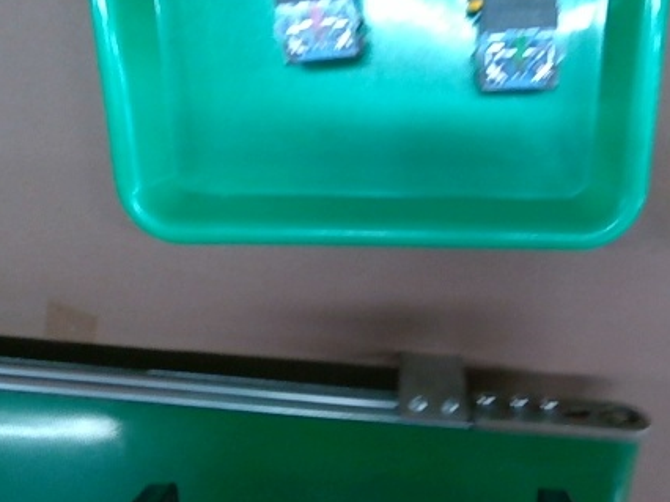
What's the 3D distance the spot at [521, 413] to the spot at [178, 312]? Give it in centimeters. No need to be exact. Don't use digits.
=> Nineteen centimetres.
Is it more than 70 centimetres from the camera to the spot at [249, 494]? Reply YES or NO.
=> NO.
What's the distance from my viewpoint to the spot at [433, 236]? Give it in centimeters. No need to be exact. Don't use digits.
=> Twenty-nine centimetres.
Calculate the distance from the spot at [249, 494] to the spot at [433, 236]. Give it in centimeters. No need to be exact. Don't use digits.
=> Fifteen centimetres.
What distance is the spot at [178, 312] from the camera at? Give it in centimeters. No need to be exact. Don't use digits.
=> Thirty-five centimetres.
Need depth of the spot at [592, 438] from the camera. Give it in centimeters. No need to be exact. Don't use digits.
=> Twenty-six centimetres.
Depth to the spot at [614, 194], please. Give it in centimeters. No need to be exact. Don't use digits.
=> Twenty-eight centimetres.
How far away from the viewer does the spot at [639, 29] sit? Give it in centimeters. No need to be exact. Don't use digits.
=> Twenty-six centimetres.
